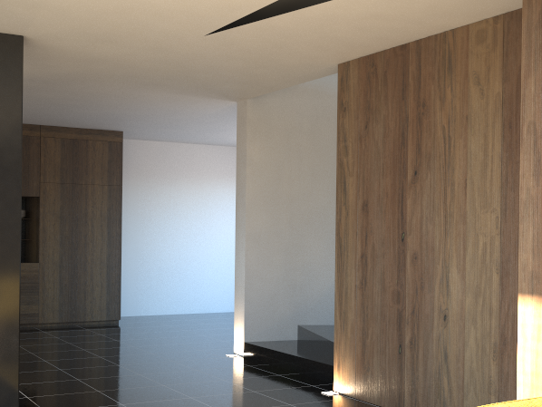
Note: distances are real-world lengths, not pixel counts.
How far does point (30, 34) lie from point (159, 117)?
13.4ft

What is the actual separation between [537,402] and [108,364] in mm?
5398

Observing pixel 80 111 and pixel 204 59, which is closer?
pixel 204 59

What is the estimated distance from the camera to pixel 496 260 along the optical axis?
505 cm

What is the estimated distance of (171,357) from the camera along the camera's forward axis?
8231 millimetres

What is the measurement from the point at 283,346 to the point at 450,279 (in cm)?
302

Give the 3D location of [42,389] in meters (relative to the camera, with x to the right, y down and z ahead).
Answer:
(-1.87, 1.52, 6.49)

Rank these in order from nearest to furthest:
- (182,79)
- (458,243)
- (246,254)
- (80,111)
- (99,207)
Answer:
1. (458,243)
2. (182,79)
3. (246,254)
4. (80,111)
5. (99,207)

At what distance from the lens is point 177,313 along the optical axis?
12563mm

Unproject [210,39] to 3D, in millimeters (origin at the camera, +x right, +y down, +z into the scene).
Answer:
(-436, -1183, 5858)

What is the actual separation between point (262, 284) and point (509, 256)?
3.87 meters

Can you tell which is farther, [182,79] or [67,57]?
[182,79]

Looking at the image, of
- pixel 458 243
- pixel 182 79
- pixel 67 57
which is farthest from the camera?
pixel 182 79

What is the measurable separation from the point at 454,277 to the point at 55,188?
684cm

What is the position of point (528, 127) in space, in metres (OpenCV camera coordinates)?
(1.22, -0.36, 3.82)

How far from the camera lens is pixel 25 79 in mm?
7489

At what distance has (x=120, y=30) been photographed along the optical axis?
5.63 meters

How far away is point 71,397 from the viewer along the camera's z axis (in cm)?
619

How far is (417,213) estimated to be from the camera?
5.73 metres

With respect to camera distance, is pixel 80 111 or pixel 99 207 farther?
pixel 99 207

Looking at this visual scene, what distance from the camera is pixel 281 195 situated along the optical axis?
857 cm

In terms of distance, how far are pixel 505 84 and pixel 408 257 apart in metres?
1.43

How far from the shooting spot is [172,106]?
8995 mm
